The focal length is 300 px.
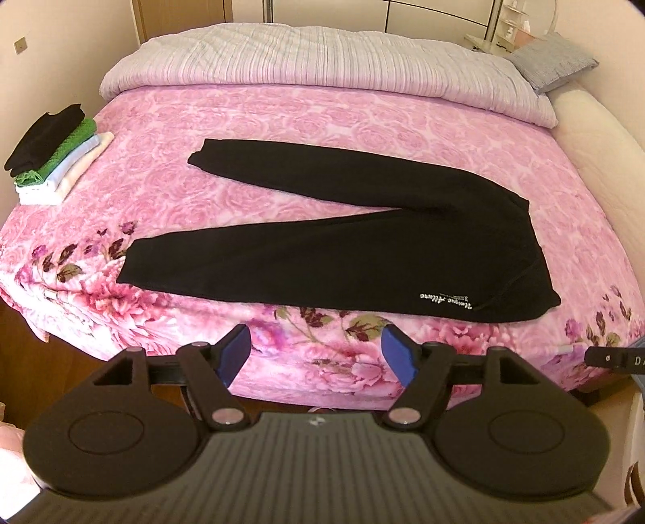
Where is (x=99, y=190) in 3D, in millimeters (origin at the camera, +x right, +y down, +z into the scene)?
(-581, -187, 637)

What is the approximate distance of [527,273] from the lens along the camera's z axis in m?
0.508

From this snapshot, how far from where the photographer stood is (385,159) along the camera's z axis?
71.4 centimetres

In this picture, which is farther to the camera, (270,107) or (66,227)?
(270,107)

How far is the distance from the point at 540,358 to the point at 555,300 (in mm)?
130

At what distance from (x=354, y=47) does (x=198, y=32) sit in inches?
29.74

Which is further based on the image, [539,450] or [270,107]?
[270,107]

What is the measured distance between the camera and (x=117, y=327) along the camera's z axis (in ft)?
1.620

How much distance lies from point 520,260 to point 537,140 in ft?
2.372

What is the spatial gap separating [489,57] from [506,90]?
31.2 cm

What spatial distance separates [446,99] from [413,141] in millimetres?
394

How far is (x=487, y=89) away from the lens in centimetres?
87.5

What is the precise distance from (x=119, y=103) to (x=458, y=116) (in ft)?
4.344

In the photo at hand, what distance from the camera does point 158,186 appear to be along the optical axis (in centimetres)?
64.9

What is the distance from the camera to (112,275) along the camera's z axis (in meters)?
0.490

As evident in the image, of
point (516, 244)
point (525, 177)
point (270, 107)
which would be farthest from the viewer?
point (270, 107)

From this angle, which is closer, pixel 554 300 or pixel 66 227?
pixel 554 300

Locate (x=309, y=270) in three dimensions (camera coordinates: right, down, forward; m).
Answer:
(-0.012, 0.018, 0.508)

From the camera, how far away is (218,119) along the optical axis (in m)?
0.827

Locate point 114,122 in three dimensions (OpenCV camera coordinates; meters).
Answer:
(-0.746, -0.508, 0.841)

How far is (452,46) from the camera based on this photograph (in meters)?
1.005

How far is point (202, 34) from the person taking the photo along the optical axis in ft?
3.319

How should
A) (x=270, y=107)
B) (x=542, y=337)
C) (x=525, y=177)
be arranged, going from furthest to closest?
(x=270, y=107) > (x=525, y=177) > (x=542, y=337)
